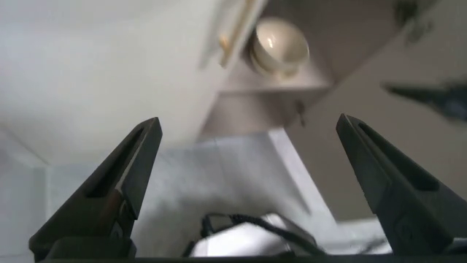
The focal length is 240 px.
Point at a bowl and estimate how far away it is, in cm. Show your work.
Location: (281, 51)
Opposite edges: (253, 43), (308, 49)
Apparent size = √((308 - 253)² + (49 - 43)²) = 55 px
Real size ≈ 14.9 cm
Distance from the camera = focal length · real size / apparent size = 240 · 14.9 / 55 = 65.0 cm
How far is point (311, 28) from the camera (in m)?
0.764
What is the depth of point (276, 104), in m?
0.961
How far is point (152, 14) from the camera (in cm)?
29.5
